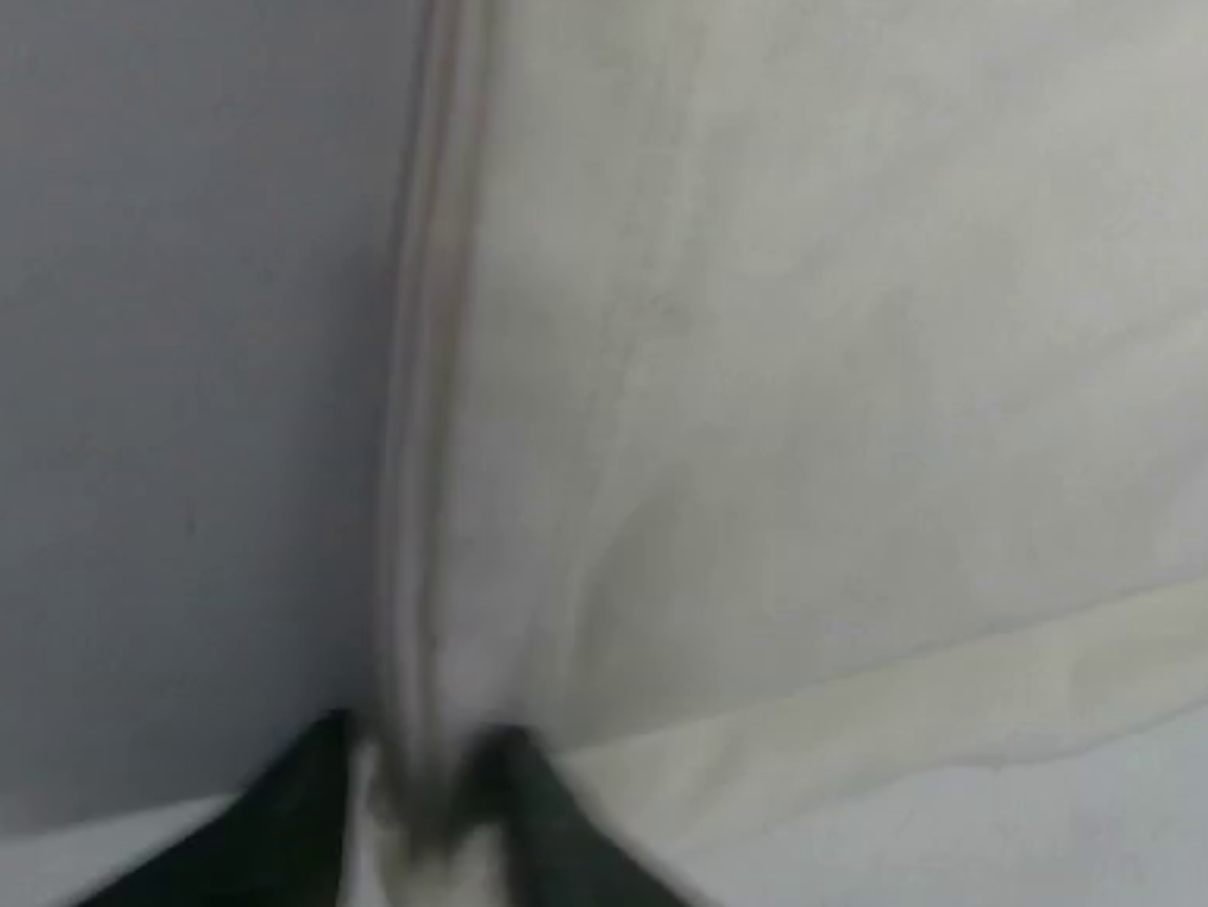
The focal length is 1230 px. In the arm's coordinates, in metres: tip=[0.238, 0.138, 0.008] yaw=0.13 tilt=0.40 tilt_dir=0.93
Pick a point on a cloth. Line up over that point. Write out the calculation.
Cloth: at (936, 305)
Spot straight below the gripper: (416, 740)
Error right in the image ≈ 0.062 m
Error up in the image ≈ 0.049 m
Image right, in the arm's axes = (cos(yaw), sin(yaw)) = (cos(0.13), sin(0.13)) = (0.992, 0.130)
Image up, in the arm's axes = (-sin(yaw), cos(yaw)) = (-0.130, 0.992)
Move = error right × image right + error up × image up = 0.062 × (0.992, 0.130) + 0.049 × (-0.130, 0.992) = (0.055, 0.057) m
Goal = tip + move = (0.238, 0.138) + (0.055, 0.057) = (0.293, 0.195) m
Distance to move = √(0.055² + 0.057²) = 0.079 m
Lined up before moving (within 0.02 m)? 0.079 ≥ 0.02, so no
